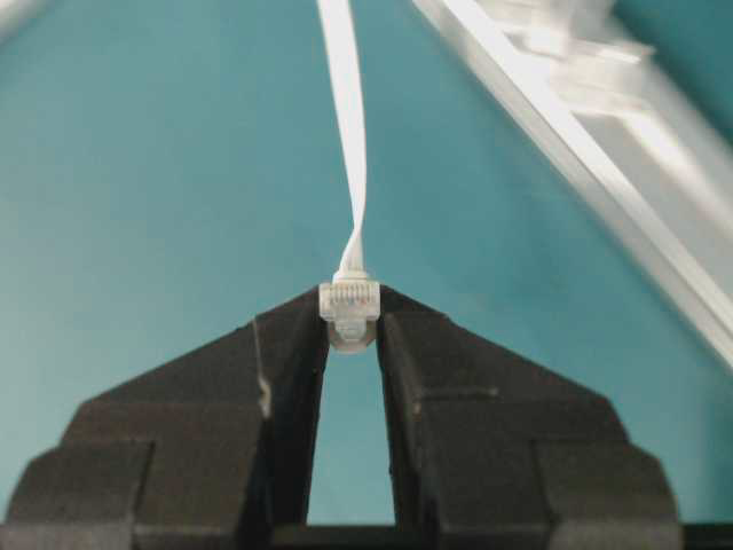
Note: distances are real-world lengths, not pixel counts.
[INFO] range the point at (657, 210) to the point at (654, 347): 44 mm.
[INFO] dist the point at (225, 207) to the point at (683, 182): 145 mm.
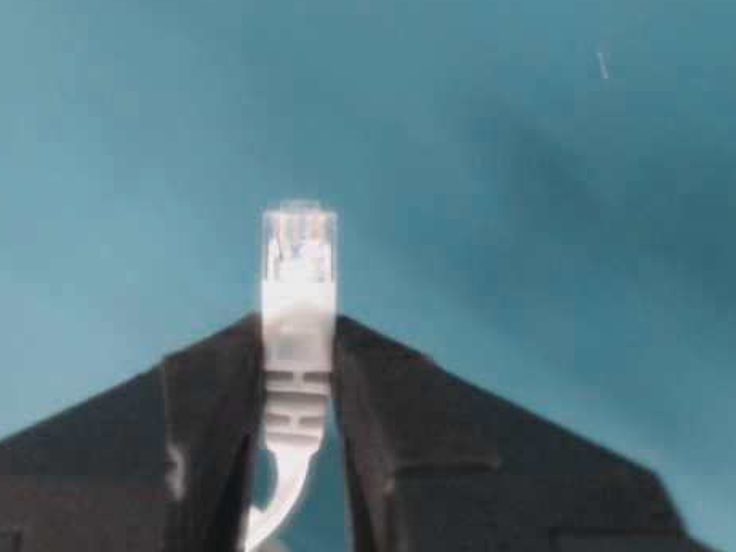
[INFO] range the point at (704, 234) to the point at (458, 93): 60 mm.
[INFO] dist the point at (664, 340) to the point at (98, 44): 138 mm.
